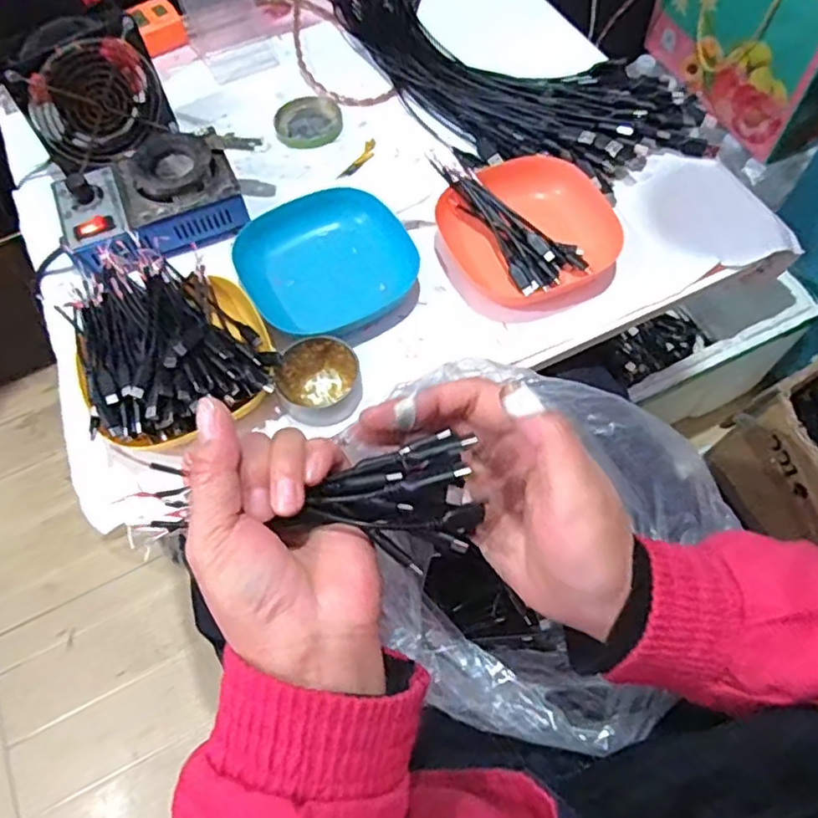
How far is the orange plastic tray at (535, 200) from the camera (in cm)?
54.8
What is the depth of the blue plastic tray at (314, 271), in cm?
53.8
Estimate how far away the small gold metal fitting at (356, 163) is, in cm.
61.4
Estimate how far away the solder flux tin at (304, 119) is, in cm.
63.9
